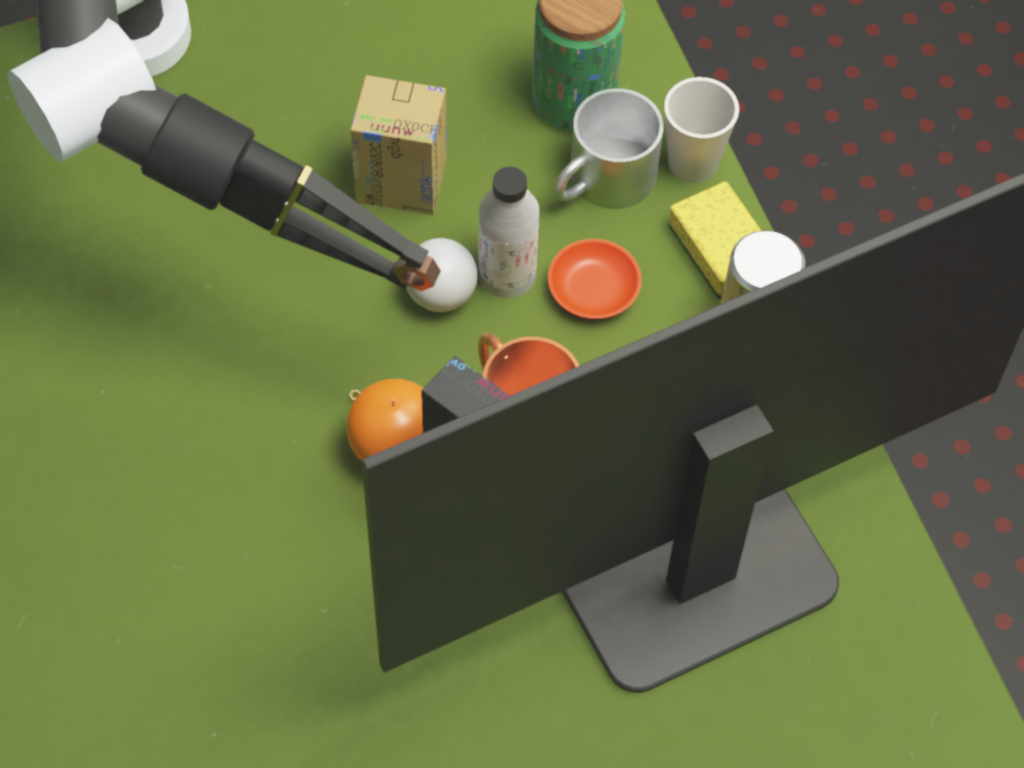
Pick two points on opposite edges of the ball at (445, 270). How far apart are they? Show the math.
Actual size ≈ 6.5 cm
Edges: (432, 310), (455, 242)
Size in the image = √((455 - 432)² + (310 - 242)²) = 72 px
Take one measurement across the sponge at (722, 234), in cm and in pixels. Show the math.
Actual size ≈ 6.7 cm
Edges: (689, 257), (749, 216)
Size in the image = √((749 - 689)² + (257 - 216)²) = 73 px
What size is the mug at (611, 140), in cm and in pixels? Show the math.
Actual size ≈ 11.1 cm
Edges: (601, 206), (620, 89)
Size in the image = √((620 - 601)² + (206 - 89)²) = 119 px
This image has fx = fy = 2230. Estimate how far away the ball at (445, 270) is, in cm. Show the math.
Depth = focal length × actual size / size in the image = 2230 × 6.5 / 72 = 201.3 cm
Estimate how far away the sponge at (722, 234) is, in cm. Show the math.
Depth = focal length × actual size / size in the image = 2230 × 6.7 / 73 = 204.7 cm
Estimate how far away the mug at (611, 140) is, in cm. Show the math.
Depth = focal length × actual size / size in the image = 2230 × 11.1 / 119 = 208.0 cm
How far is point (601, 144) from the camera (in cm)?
214.2
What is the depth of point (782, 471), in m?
1.84
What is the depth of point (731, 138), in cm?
300.4
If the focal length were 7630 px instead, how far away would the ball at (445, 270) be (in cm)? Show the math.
Depth = focal length × actual size / size in the image = 7630 × 6.5 / 72 = 688.8 cm
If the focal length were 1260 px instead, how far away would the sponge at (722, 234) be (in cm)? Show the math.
Depth = focal length × actual size / size in the image = 1260 × 6.7 / 73 = 115.6 cm
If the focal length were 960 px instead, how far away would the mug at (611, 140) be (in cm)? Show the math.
Depth = focal length × actual size / size in the image = 960 × 11.1 / 119 = 89.5 cm
